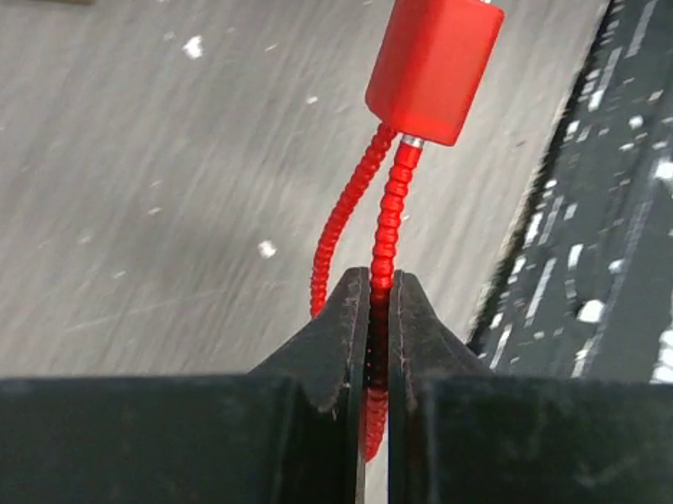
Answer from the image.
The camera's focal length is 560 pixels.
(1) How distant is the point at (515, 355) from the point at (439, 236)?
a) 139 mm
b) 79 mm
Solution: b)
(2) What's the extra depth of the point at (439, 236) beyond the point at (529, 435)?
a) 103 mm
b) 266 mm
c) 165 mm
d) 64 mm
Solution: b)
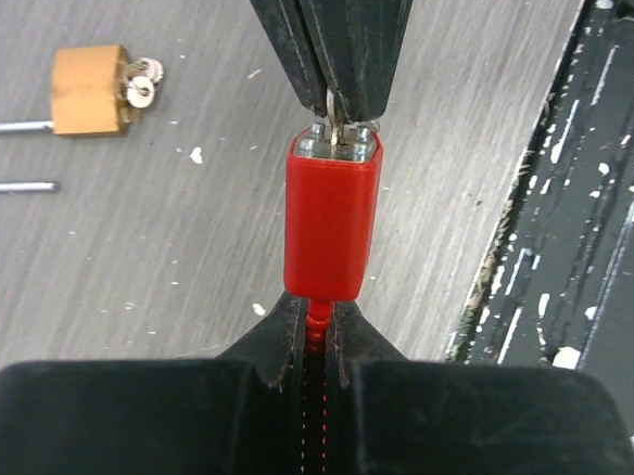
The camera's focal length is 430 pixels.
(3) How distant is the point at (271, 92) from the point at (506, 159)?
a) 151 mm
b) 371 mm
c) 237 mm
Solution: a)
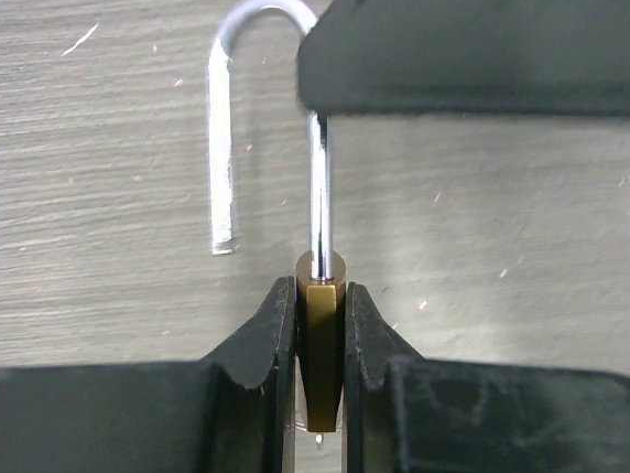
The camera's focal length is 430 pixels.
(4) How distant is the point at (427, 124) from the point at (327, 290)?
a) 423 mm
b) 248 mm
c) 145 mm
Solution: c)
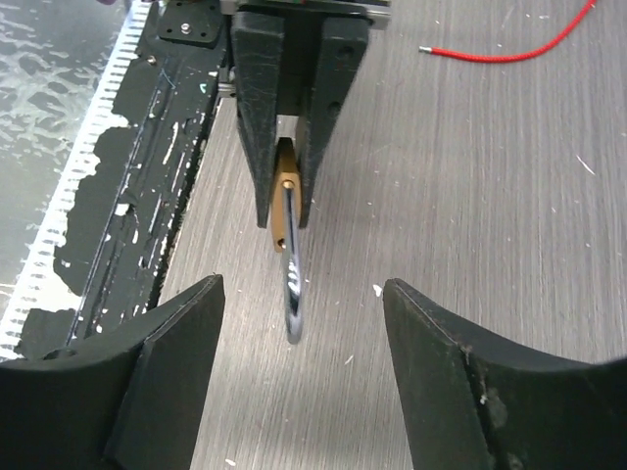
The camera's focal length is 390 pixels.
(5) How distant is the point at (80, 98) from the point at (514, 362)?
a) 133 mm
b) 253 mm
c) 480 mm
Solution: c)
